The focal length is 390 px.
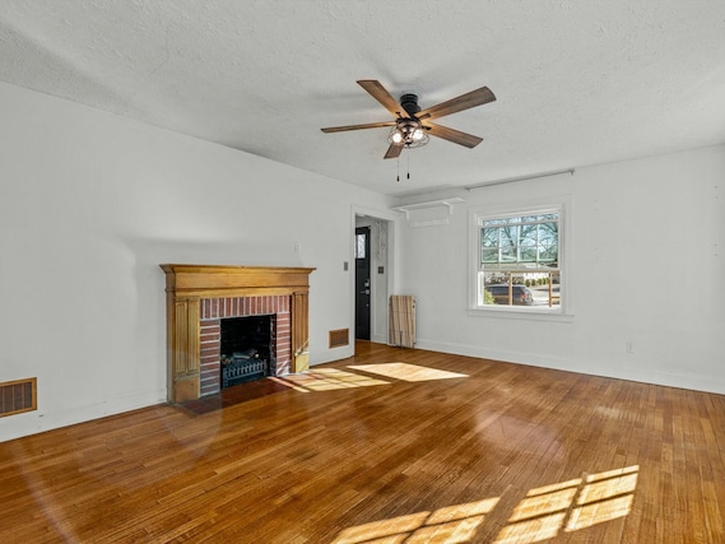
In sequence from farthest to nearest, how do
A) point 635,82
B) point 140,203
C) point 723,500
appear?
point 140,203, point 635,82, point 723,500

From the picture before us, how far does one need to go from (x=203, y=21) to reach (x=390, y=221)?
454 cm

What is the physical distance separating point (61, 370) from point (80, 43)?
231 cm

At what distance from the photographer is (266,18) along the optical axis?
81.3 inches

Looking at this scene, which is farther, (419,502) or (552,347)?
(552,347)

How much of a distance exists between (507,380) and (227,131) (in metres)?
3.92

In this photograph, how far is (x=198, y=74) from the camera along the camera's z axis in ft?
8.67

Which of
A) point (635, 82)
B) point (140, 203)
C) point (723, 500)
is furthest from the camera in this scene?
point (140, 203)

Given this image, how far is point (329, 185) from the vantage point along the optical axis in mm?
5261

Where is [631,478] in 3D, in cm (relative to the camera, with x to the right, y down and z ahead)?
(158, 121, 223)

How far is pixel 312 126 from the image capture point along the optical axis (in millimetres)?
3521

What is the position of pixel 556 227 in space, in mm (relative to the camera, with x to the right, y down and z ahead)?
(2529, -582, 4970)

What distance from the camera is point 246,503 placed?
6.59 ft

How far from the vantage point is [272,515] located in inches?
75.4

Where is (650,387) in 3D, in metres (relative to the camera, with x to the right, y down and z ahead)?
(3.06, 1.23, 4.02)

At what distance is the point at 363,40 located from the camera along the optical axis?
223 centimetres

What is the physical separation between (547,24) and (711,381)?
13.0 ft

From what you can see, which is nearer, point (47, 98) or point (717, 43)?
point (717, 43)

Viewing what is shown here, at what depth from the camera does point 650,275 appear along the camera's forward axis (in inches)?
166

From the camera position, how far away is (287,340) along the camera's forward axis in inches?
180

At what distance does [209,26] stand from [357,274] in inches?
208

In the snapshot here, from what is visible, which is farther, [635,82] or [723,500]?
[635,82]

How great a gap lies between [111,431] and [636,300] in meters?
5.24
